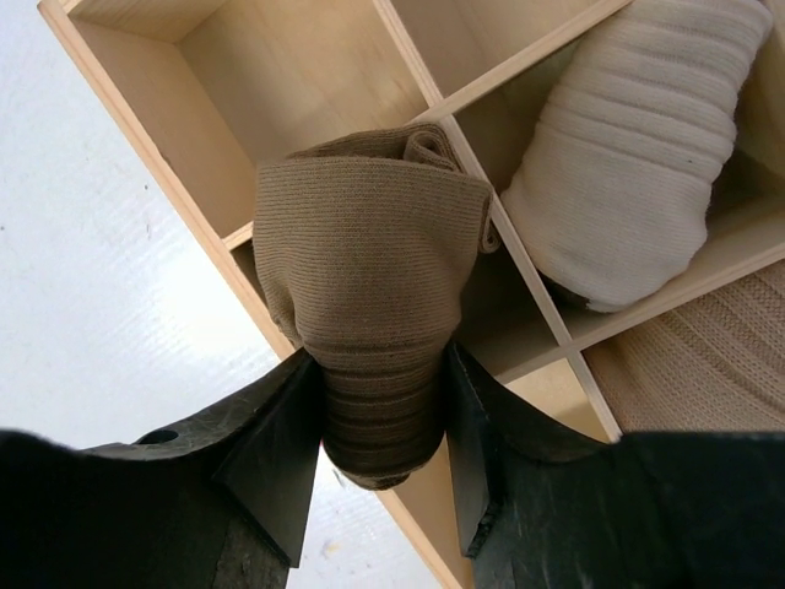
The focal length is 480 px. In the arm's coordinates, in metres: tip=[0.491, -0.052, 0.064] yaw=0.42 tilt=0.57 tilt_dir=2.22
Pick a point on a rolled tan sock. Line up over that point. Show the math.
Rolled tan sock: pixel (368, 258)
Going straight down, the gripper lands at: (385, 351)
Offset right in the picture ≈ 0.003 m
Offset up in the picture ≈ 0.038 m
Picture right, in the arm's axes = (cos(yaw), sin(yaw)) = (cos(0.42), sin(0.42)) = (0.913, 0.408)
Picture up, in the arm's axes = (-sin(yaw), cos(yaw)) = (-0.408, 0.913)
Move = offset right × picture right + offset up × picture up = 0.003 × (0.913, 0.408) + 0.038 × (-0.408, 0.913) = (-0.013, 0.036) m
Goal = tip + move = (0.491, -0.052) + (-0.013, 0.036) = (0.478, -0.016) m
Distance to move = √((-0.013)² + 0.036²) = 0.038 m
Lined up already (within 0.02 m)? 0.038 ≥ 0.02, so no
